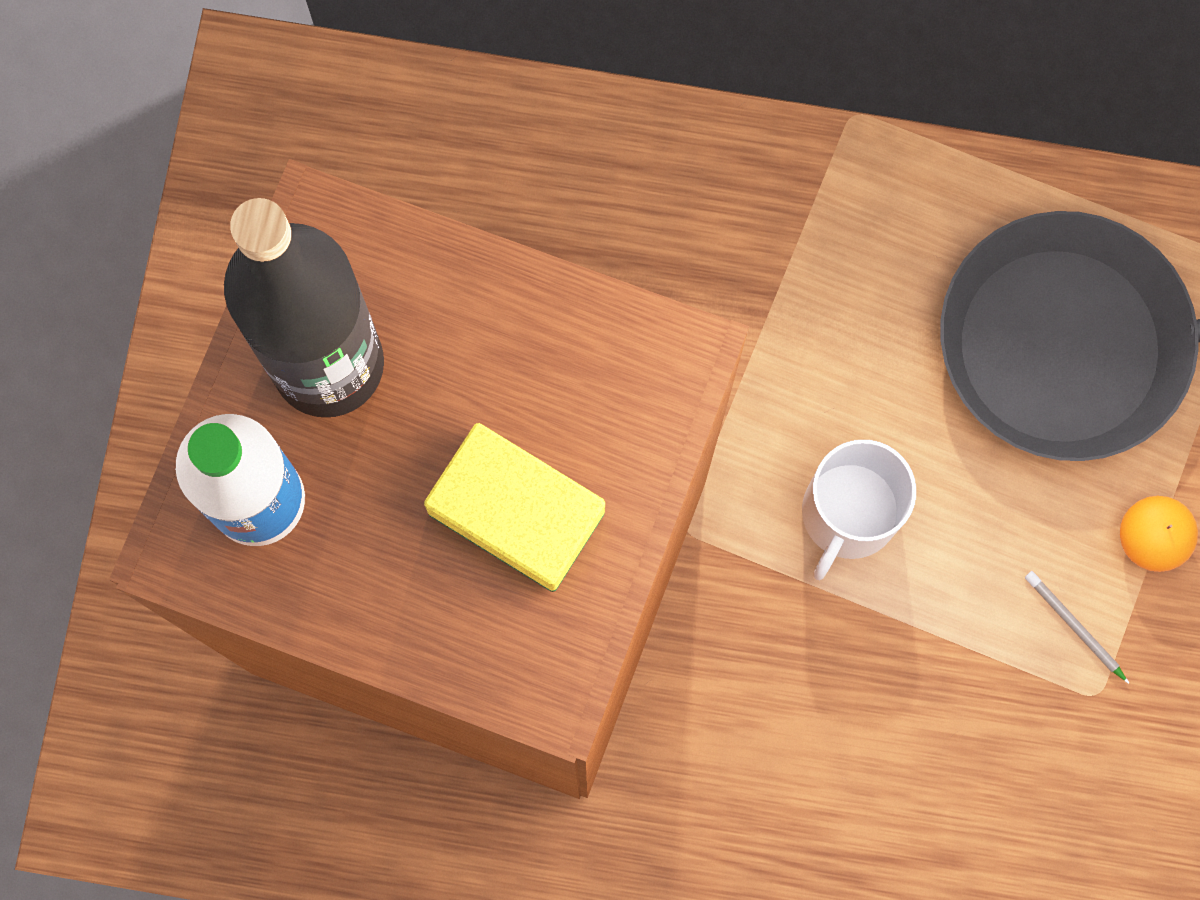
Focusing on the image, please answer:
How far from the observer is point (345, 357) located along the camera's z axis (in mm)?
1301

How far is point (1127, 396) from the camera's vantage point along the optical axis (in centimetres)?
200.2

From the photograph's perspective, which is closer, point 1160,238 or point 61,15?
point 1160,238

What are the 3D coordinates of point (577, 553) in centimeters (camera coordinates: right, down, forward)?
(-1.5, 6.7, 138.5)

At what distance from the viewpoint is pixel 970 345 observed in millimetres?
2012

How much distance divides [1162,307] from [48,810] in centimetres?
113.1

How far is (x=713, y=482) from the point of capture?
198.8 centimetres

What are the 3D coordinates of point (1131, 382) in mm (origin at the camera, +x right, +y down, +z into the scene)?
(501, -64, 2005)

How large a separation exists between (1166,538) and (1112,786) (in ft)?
0.759

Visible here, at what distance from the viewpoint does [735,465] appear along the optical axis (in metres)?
1.992

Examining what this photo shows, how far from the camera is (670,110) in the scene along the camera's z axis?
6.769 ft

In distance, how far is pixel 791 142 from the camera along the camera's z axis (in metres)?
2.057

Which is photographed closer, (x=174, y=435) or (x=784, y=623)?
(x=174, y=435)

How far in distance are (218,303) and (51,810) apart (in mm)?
494

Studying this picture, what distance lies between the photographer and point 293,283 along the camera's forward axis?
1192 mm

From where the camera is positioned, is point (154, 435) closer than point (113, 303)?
Yes

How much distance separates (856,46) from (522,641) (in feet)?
4.255

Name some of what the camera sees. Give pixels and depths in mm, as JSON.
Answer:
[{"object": "pen", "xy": [1075, 625], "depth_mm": 1953}, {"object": "sponge", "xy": [515, 507], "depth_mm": 1366}]
